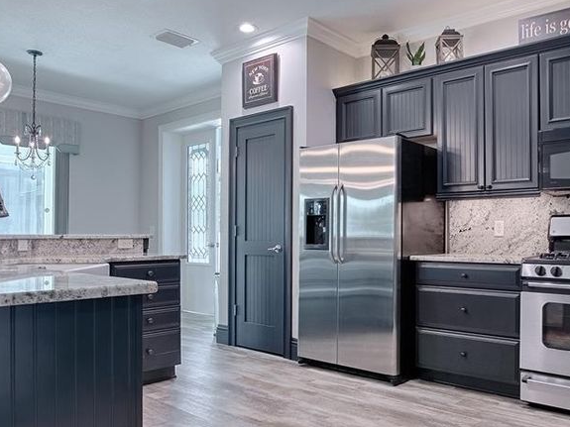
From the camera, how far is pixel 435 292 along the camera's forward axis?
3.58m

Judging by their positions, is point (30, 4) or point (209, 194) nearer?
point (30, 4)

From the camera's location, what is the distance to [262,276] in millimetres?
4693

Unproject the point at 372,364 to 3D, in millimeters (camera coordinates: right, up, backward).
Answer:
(641, -1107, -3680)

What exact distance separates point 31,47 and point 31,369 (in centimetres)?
483

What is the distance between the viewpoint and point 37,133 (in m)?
5.61

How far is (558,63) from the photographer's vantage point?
339cm

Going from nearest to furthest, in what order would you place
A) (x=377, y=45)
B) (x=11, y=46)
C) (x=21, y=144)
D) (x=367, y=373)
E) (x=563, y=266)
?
(x=563, y=266)
(x=367, y=373)
(x=377, y=45)
(x=11, y=46)
(x=21, y=144)

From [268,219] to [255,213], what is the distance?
7.4 inches

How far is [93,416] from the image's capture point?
1420 mm

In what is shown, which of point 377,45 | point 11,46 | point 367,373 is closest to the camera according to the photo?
point 367,373

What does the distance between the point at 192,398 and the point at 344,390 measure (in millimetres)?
1007

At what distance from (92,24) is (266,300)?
9.18ft

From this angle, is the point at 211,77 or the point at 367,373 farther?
the point at 211,77

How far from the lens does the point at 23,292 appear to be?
1267 millimetres

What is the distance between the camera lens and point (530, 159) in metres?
3.48

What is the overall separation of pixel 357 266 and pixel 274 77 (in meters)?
1.92

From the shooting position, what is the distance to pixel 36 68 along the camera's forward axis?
600cm

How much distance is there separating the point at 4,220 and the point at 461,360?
18.0 ft

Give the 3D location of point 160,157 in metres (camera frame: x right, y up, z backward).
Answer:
(-1.66, 0.73, -7.24)

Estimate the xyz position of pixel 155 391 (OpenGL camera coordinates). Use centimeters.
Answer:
(-87, -121, -348)

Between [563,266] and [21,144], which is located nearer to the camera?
[563,266]

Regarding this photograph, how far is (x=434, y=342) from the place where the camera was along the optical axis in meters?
3.56
